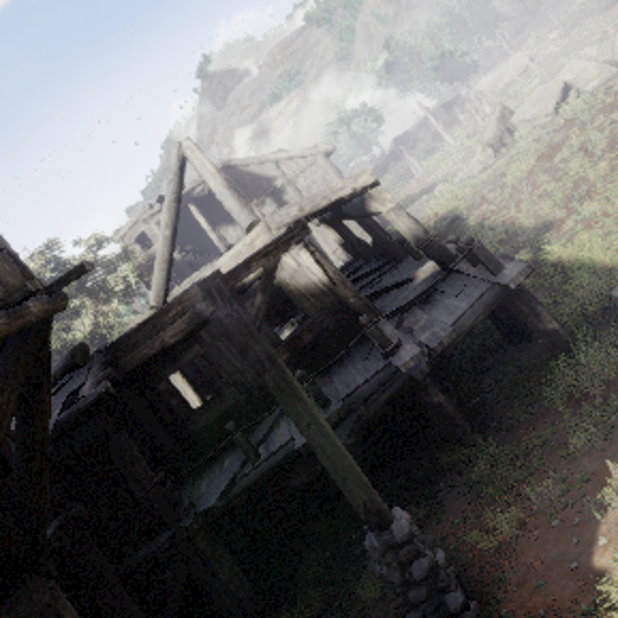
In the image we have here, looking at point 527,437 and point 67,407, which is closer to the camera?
point 527,437

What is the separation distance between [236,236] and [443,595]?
3107cm

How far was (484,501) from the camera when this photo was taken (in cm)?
1054

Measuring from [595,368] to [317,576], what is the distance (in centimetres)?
556

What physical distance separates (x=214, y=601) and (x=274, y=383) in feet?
18.5

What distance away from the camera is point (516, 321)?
14821 mm

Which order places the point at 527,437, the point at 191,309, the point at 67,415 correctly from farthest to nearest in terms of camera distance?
the point at 191,309, the point at 67,415, the point at 527,437

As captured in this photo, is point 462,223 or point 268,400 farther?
point 462,223

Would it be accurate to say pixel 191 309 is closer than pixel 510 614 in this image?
No

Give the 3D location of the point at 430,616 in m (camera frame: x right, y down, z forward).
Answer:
(1.26, 3.33, 8.82)

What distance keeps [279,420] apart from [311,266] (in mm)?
3118

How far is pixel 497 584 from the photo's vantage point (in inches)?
353

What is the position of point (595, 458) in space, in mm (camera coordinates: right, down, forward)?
(3454, 1726, 9742)

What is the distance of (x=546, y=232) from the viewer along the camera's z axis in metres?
18.8

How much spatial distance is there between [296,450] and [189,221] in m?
27.7

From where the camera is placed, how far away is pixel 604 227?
1637 cm

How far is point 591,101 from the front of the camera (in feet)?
80.9

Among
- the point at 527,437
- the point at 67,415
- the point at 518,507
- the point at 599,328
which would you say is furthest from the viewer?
the point at 599,328

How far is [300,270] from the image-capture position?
1448 cm

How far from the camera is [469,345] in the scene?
1701cm

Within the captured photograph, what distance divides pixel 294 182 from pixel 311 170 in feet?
3.92

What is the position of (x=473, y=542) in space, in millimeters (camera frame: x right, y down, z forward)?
(1982, 2835, 9911)

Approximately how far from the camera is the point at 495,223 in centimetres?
2138
